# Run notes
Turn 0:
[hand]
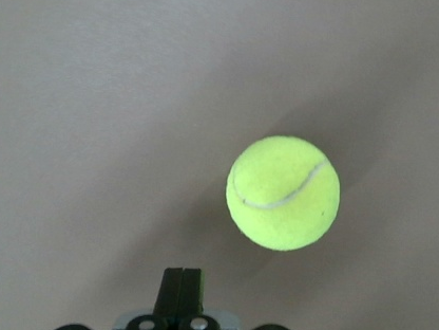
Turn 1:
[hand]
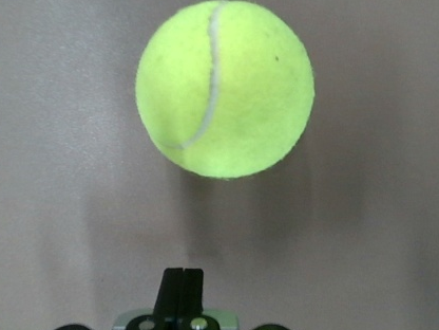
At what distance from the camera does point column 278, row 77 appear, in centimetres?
12 cm
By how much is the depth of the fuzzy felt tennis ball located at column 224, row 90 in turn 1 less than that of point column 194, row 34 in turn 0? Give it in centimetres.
12 cm
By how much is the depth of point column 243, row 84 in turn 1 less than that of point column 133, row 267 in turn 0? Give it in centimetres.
14 cm
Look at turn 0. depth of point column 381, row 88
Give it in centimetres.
25 cm
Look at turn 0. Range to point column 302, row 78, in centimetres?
25 cm
